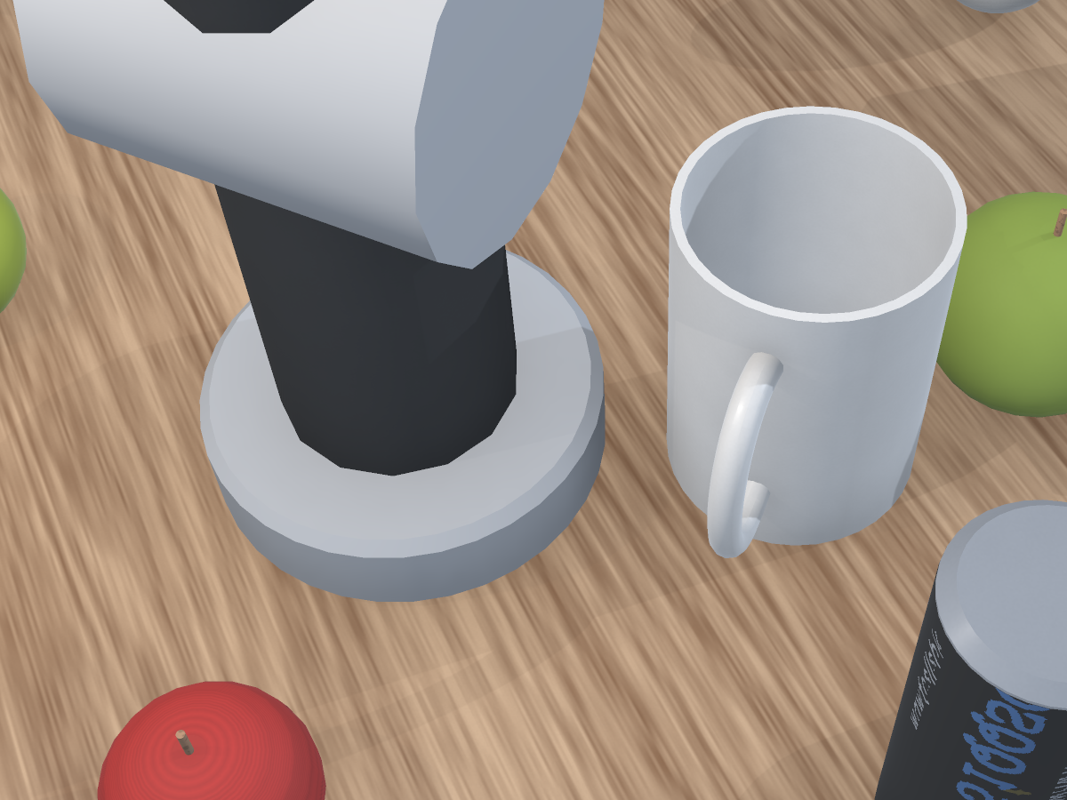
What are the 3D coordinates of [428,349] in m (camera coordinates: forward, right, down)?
(0.462, -0.030, -0.014)

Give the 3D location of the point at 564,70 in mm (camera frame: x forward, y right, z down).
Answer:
(419, 8, -85)

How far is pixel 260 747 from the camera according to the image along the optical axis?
43.5 cm

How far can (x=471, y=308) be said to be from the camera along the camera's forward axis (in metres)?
0.463

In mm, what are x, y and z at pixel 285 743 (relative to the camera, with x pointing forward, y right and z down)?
(441, -67, 93)

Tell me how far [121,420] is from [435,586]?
13.9cm

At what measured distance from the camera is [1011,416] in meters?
0.549

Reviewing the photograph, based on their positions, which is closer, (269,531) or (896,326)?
(896,326)

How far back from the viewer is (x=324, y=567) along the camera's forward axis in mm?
506

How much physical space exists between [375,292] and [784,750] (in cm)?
18.3

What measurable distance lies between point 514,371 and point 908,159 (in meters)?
0.138

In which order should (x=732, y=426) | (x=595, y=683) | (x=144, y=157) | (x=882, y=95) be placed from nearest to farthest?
(x=144, y=157), (x=732, y=426), (x=595, y=683), (x=882, y=95)

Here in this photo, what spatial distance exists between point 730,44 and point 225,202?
11.74 inches

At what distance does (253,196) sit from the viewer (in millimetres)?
401

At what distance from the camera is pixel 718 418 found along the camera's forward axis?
1.594 feet

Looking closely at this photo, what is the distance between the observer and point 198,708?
44.0cm

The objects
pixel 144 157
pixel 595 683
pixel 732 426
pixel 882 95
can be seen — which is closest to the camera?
pixel 144 157

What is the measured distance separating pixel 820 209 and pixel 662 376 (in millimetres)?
89

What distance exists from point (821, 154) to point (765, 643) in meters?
0.151

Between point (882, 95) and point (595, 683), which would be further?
point (882, 95)

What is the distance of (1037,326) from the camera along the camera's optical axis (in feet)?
1.638

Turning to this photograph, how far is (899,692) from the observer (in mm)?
491

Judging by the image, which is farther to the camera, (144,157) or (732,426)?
(732,426)
